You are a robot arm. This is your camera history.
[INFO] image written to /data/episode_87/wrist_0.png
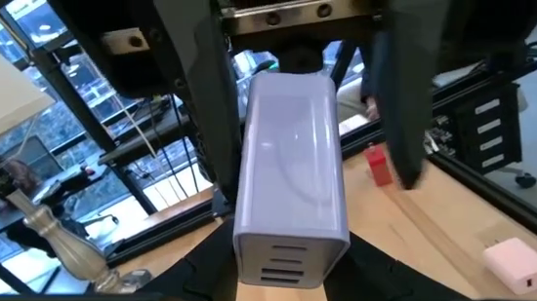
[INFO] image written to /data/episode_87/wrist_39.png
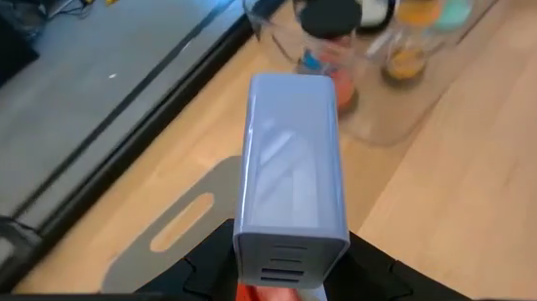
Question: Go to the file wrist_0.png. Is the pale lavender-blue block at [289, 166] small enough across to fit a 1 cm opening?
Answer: no

